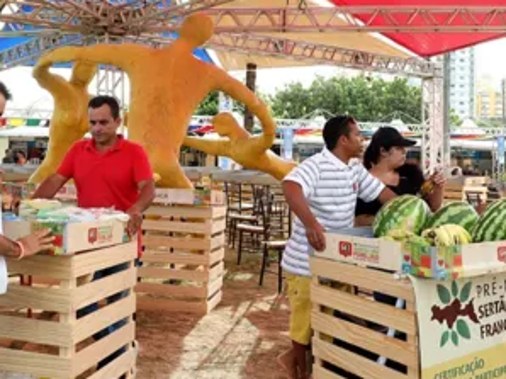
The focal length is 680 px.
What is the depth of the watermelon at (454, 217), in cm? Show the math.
Edge pixels: (432, 213), (478, 218)
Actual size: about 22.4 cm
Apparent size = sqrt((478 - 432)^2 + (218 - 213)^2) = 46 px
Depth = focal length * actual size / apparent size = 680 * 22.4 / 46 = 331.1 cm
